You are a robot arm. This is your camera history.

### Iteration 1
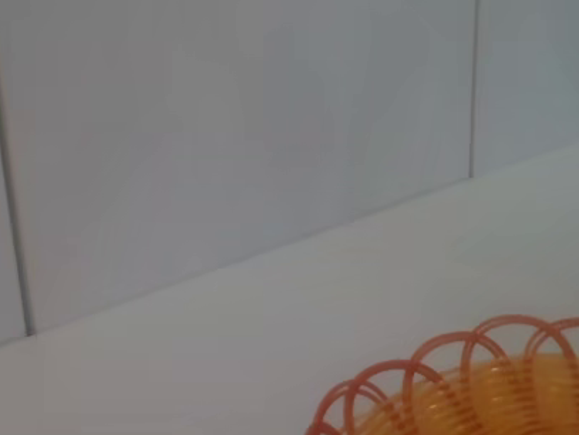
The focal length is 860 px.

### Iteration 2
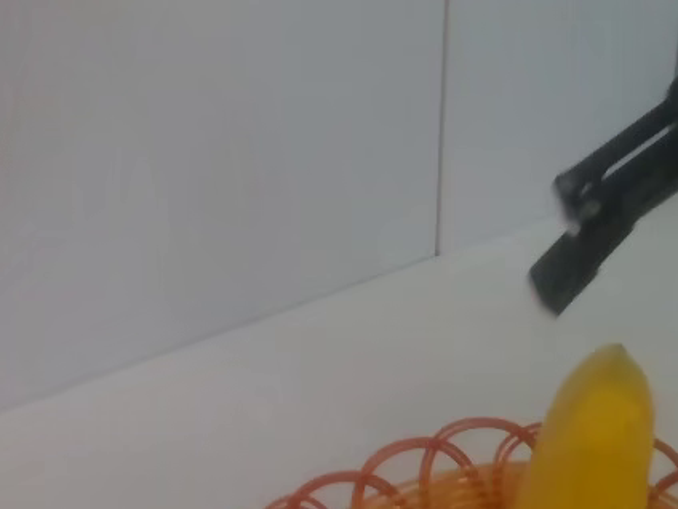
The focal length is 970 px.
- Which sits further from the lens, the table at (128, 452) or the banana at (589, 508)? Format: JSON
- {"estimate": "table"}
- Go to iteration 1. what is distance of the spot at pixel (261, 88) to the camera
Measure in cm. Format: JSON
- {"estimate_cm": 53.2}
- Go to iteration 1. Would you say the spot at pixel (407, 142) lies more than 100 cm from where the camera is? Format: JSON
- {"estimate": false}
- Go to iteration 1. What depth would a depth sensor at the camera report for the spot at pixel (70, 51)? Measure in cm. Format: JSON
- {"estimate_cm": 44.1}
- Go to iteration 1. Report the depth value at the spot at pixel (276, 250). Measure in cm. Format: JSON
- {"estimate_cm": 57.8}
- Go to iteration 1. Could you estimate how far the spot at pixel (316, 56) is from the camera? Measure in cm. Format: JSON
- {"estimate_cm": 55.6}
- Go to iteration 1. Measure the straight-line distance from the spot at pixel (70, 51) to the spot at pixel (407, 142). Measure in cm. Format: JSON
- {"estimate_cm": 28.5}
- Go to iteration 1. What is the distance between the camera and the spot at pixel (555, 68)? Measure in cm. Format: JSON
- {"estimate_cm": 75.8}
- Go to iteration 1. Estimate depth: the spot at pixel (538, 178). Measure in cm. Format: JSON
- {"estimate_cm": 71.5}
